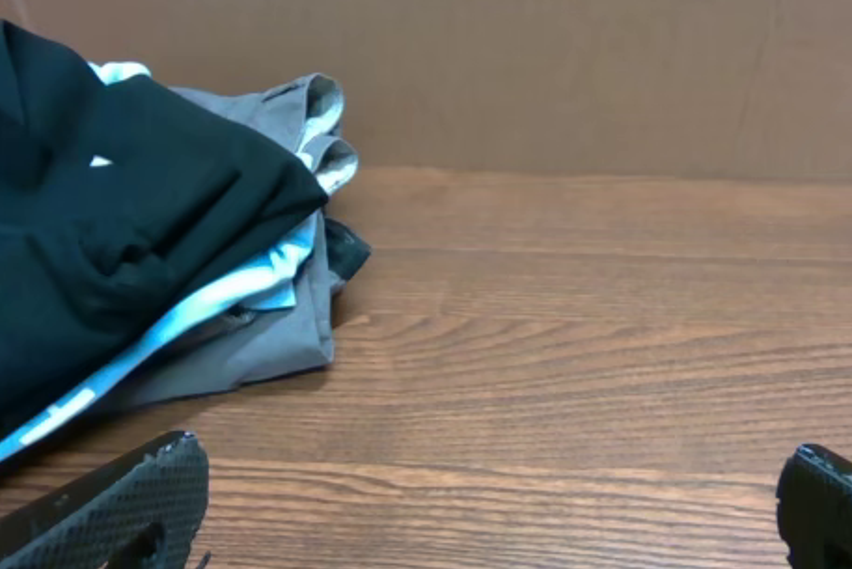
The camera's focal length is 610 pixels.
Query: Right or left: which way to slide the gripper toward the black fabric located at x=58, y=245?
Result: Left
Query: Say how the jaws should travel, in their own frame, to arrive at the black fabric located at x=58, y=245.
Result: Left 18.6 centimetres, down 3.7 centimetres and forward 15.9 centimetres
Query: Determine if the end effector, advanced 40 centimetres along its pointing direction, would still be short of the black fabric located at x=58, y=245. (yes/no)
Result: No
